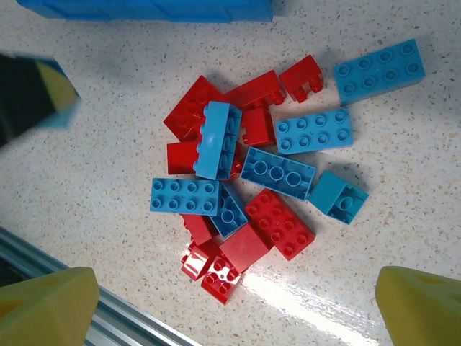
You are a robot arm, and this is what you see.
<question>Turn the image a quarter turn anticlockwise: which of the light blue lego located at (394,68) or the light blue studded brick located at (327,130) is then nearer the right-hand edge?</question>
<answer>the light blue studded brick</answer>
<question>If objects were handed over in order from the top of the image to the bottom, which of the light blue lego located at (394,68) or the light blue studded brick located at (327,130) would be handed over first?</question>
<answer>the light blue lego</answer>
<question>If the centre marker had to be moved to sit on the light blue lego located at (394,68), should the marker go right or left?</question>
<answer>right</answer>
